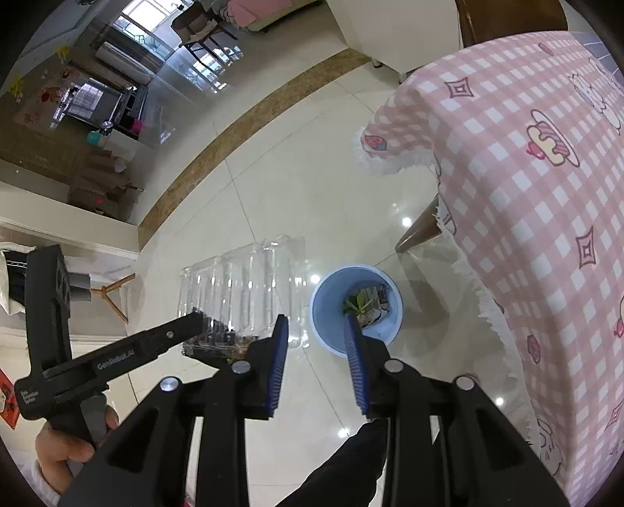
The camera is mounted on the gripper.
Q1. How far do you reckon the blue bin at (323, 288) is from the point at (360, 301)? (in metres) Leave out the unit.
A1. 0.187

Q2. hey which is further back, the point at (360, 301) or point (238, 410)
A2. point at (360, 301)

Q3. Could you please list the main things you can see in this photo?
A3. There is a checked tablecloth, a round bin, clear plastic packaging, a black gripper, a hand and a tiled floor.

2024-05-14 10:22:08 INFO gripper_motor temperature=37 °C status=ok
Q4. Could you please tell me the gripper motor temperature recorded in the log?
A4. 37 °C

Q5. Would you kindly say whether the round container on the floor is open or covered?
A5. It is open.

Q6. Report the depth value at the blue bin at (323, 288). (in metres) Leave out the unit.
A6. 0.662

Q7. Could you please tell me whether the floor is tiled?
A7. Yes, it is tiled.

